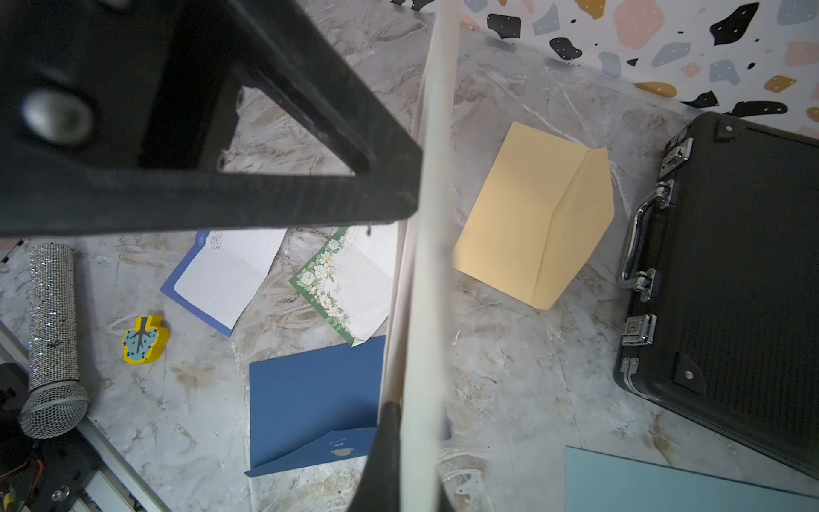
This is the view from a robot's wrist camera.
> I'd like the real length of the yellow envelope, please. A rough figure will do.
Roughly 9 in
> how far away is the yellow envelope from the camera in this shot
A rough figure will do.
Roughly 14 in
